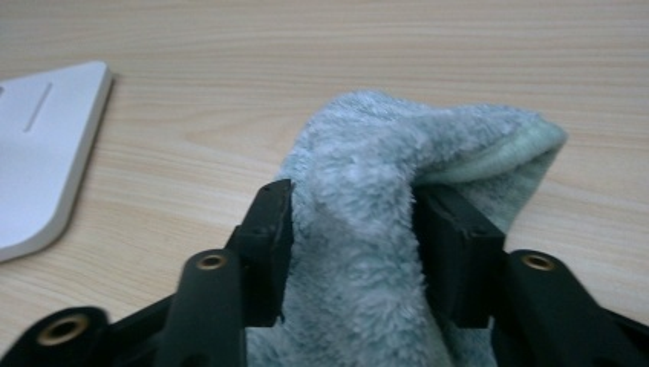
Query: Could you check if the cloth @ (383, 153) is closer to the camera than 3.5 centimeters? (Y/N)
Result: N
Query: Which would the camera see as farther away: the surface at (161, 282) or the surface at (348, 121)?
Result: Checking the surface at (161, 282) against the surface at (348, 121), the farther from the camera turns out to be the surface at (161, 282).
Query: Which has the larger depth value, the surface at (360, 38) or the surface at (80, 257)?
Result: Between the surface at (80, 257) and the surface at (360, 38), the one that lies farther from the camera is the surface at (360, 38).
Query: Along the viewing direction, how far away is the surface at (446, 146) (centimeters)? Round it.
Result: The surface at (446, 146) appears at a camera distance of 9 centimeters.
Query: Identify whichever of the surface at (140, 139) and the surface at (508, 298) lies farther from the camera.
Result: Of the surface at (140, 139) and the surface at (508, 298), the one farther from the camera is the surface at (140, 139).
